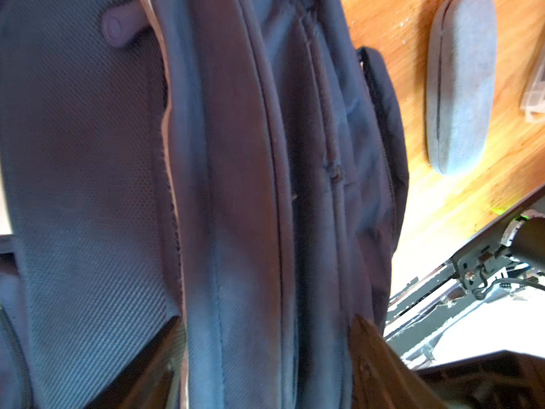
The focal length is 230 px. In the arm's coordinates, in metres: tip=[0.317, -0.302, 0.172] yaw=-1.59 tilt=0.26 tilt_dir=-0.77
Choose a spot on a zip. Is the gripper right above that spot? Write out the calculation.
Zip: pixel (16, 357)
Where the gripper would land: (236, 205)
Error right in the picture ≈ -0.129 m
Error up in the picture ≈ -0.038 m
Picture right, in the arm's axes = (cos(yaw), sin(yaw)) = (cos(-1.59), sin(-1.59)) = (-0.019, -1.000)
Picture up, in the arm's axes = (-sin(yaw), cos(yaw)) = (1.000, -0.019)
Move = error right × picture right + error up × picture up = -0.129 × (-0.019, -1.000) + (-0.038) × (1.000, -0.019) = (-0.036, 0.130) m
New position = tip + move = (0.317, -0.302) + (-0.036, 0.130) = (0.281, -0.172) m
Distance to move = √((-0.036)² + 0.130²) = 0.135 m
Lined up (within 0.02 m)? 0.135 ≥ 0.02, so no
